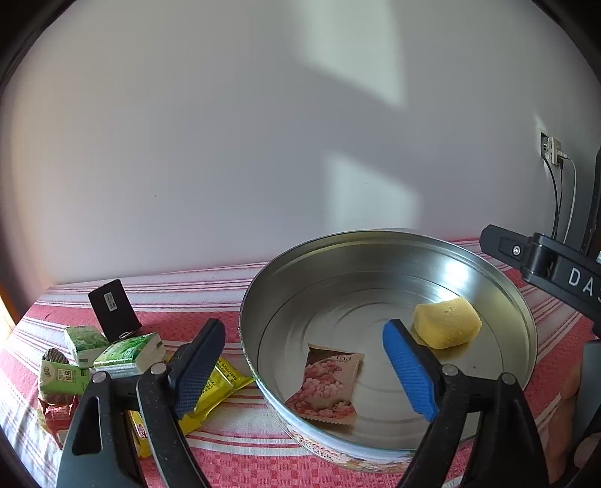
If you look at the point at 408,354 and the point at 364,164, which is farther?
the point at 364,164

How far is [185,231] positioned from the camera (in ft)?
1.181

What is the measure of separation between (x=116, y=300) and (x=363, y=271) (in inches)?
12.34

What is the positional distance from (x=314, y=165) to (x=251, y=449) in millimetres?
355

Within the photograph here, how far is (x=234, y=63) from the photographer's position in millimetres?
244

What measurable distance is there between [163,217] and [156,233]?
36 mm

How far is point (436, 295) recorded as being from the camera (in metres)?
0.264

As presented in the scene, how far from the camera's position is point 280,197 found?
352mm

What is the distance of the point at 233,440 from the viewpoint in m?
0.132

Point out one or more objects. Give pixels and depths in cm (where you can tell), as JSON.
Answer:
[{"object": "yellow sponge cake", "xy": [446, 322], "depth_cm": 19.3}, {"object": "yellow packet", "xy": [218, 386], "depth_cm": 16.2}, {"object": "black card", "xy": [114, 309], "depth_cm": 19.4}, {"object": "pink snack packet", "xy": [331, 386]}, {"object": "round metal tin", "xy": [499, 285], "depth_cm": 20.2}]

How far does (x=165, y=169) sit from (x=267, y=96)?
7.72 inches

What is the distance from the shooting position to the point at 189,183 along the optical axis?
32.5 centimetres

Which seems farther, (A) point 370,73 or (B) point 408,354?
(A) point 370,73

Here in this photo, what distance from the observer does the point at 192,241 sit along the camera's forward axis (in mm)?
370

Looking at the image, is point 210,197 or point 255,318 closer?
point 255,318

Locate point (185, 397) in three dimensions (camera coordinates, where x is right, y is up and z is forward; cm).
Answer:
(-4.1, -4.9, 6.3)

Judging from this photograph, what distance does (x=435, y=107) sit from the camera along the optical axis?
0.292 meters

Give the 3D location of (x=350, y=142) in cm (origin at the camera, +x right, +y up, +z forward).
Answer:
(7.5, 17.6, 32.0)
